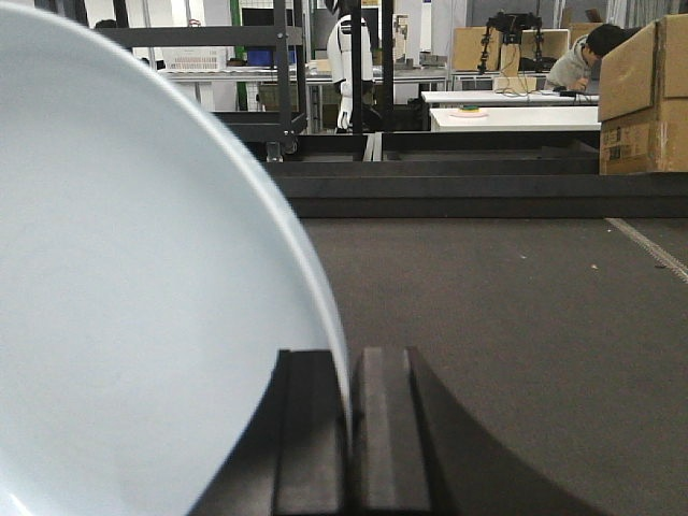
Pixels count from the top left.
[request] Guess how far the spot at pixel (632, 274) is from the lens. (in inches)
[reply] 30.0 in.
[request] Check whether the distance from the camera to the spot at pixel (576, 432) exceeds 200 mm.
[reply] Yes.
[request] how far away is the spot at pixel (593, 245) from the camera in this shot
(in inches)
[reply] 33.9 in.
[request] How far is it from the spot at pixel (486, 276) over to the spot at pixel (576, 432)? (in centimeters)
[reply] 32.4 cm.
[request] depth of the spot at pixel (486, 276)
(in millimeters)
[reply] 774 mm.
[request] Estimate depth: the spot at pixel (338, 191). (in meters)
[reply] 0.935 m.
